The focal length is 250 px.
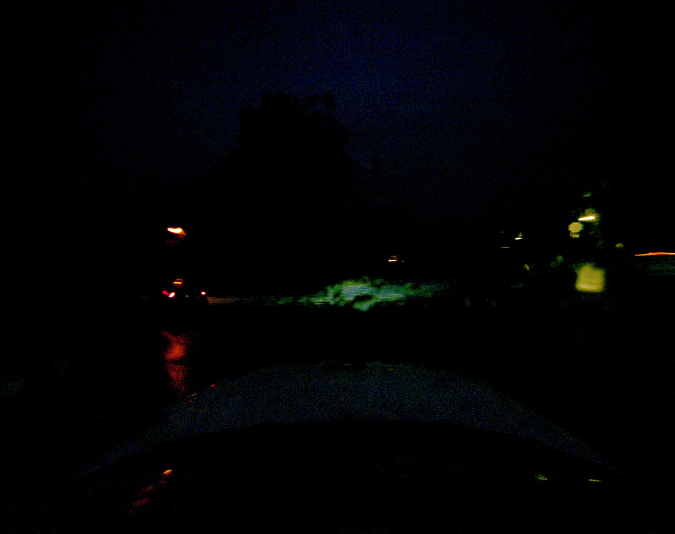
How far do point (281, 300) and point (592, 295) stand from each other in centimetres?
1336

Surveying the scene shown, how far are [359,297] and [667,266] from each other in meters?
20.7

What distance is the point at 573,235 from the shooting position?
4787 cm

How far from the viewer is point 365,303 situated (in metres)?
12.0

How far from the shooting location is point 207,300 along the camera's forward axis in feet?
35.9

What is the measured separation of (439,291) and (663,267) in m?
16.2

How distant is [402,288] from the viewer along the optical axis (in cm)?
1416

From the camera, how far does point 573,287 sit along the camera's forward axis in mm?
11173

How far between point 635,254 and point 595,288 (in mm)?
11134

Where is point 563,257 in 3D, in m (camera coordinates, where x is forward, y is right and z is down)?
(45.79, 41.64, -1.77)

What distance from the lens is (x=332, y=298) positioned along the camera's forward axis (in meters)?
12.8

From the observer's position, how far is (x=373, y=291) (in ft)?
46.4

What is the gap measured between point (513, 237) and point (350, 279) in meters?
29.2

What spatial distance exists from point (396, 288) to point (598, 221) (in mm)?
44911

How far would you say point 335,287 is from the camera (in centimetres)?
1628

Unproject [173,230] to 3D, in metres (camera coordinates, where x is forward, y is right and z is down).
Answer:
(23.14, -14.80, -3.28)

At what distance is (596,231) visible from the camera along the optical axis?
38.6 m

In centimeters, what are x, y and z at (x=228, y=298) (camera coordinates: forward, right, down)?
(1820, -776, 221)
